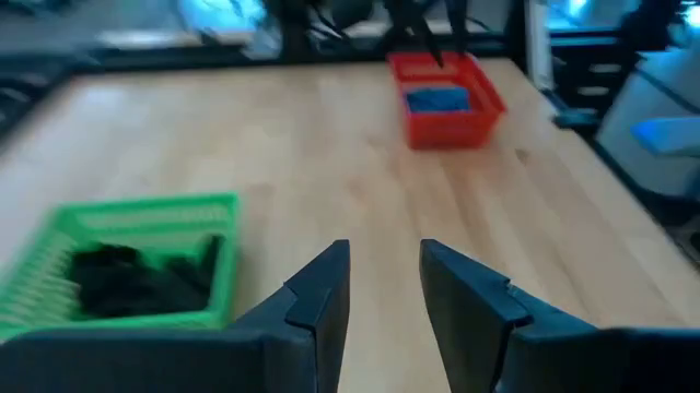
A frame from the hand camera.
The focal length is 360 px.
Of the red basket at pixel (461,129) and the green basket at pixel (164,225), the manipulator's fingertips sit nearer to the green basket.
